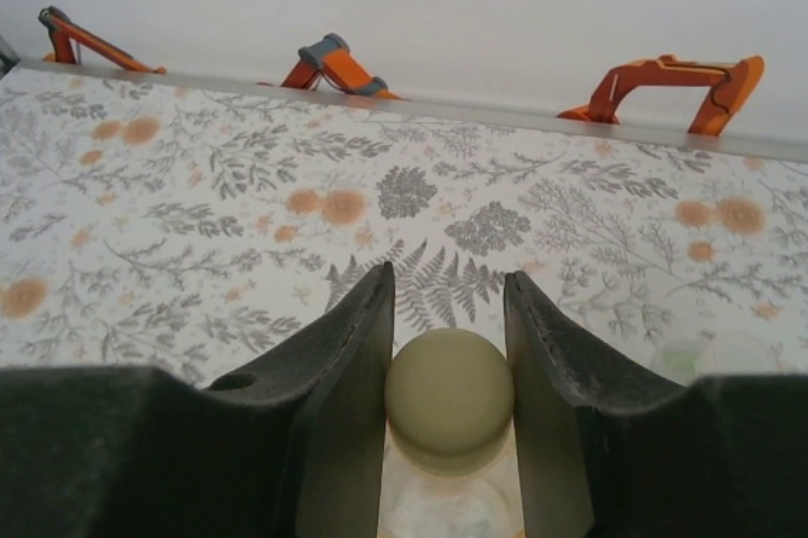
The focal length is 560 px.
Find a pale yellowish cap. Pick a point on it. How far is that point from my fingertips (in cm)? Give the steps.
Where the fingertips would meet: pixel (451, 282), depth ≈ 14.9 cm
Pale yellowish cap: pixel (450, 396), depth ≈ 12.2 cm
Ahead = object depth - fingertip depth = 12.2 - 14.9 = -2.7 cm
Right of the fingertips ≈ 0.0 cm
Down from the fingertips ≈ 2.2 cm
Distance = √(ahead² + right² + down²) = √((-2.7)² + 0.0² + 2.2²) = 3.5 cm
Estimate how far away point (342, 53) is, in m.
0.604
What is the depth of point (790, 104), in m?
0.530
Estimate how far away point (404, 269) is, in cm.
48.6
